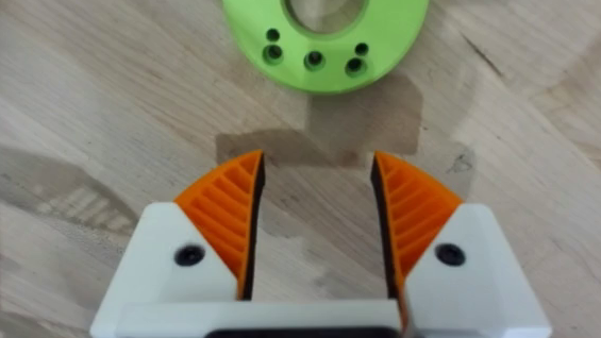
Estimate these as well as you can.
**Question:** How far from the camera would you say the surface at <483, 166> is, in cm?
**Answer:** 21cm

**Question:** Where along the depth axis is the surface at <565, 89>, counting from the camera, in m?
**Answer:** 0.19m

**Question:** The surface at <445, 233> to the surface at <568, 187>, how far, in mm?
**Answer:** 129mm

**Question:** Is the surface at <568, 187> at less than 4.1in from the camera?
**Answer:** no

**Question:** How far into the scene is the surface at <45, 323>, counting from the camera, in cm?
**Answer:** 29cm

